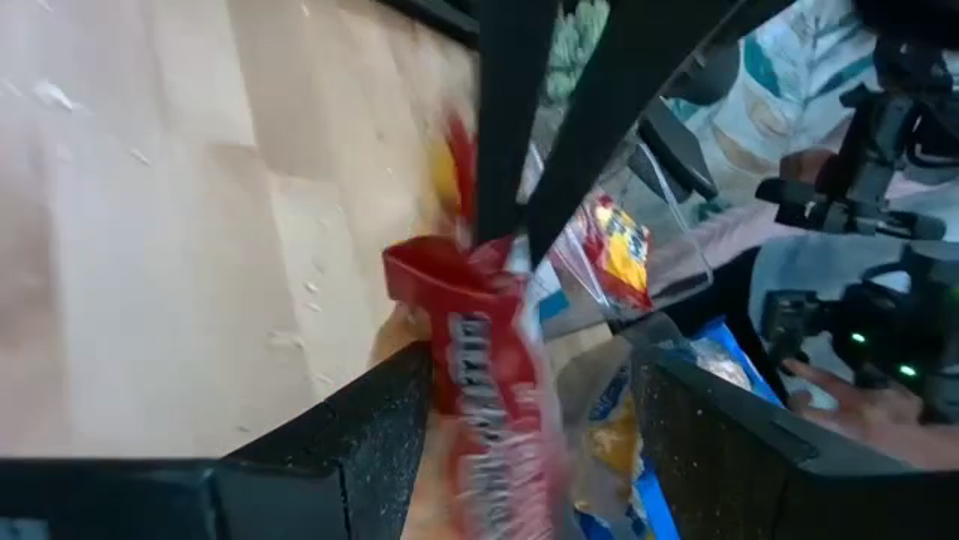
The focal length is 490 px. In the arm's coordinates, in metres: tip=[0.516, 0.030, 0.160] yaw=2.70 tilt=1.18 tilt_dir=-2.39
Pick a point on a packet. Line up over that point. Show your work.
Packet: at (483, 393)
Where the gripper would land: (256, 500)
Gap right in the image ≈ -0.011 m, after correcting for the viewing angle (in raw pixels, the point is right of the landing spot)
Gap up in the image ≈ -0.011 m, after correcting for the viewing angle (in raw pixels, the point is above the landing spot)
Image right, in the arm's axes = (cos(yaw), sin(yaw)) = (cos(2.70), sin(2.70)) = (-0.904, 0.427)
Image up, in the arm's axes = (-sin(yaw), cos(yaw)) = (-0.427, -0.904)
Move = gap right * image right + gap up * image up = -0.011 * (-0.904, 0.427) + (-0.011) * (-0.427, -0.904) = (0.015, 0.005) m
New position = tip + move = (0.516, 0.030) + (0.015, 0.005) = (0.531, 0.035) m
Distance to move = sqrt(0.015^2 + 0.005^2) = 0.016 m
Lined up to begin with (within 0.02 m)? 0.016 < 0.02, so yes
